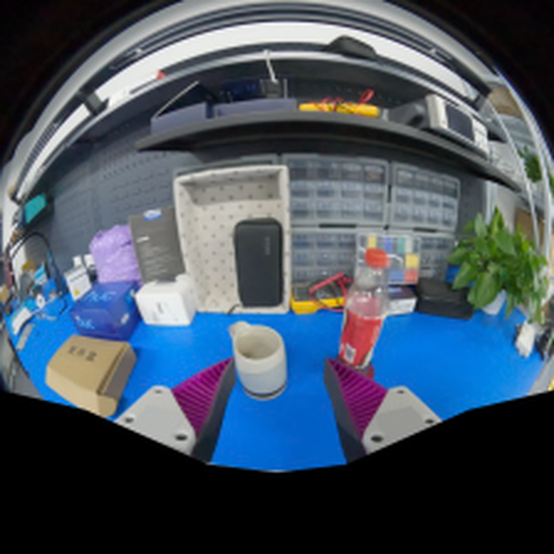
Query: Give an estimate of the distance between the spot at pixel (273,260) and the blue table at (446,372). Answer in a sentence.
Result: I'd say 0.456 m.
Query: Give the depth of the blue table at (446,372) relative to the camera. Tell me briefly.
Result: Roughly 0.301 m from the viewpoint.
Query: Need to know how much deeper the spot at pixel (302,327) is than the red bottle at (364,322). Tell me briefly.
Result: About 0.220 m.
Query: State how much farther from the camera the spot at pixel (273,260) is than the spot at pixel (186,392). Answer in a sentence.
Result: I'd say 0.381 m.
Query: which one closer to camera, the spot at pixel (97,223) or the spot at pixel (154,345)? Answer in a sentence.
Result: That's the spot at pixel (154,345).
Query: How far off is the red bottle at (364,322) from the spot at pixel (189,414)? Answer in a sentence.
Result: My estimate is 0.245 m.
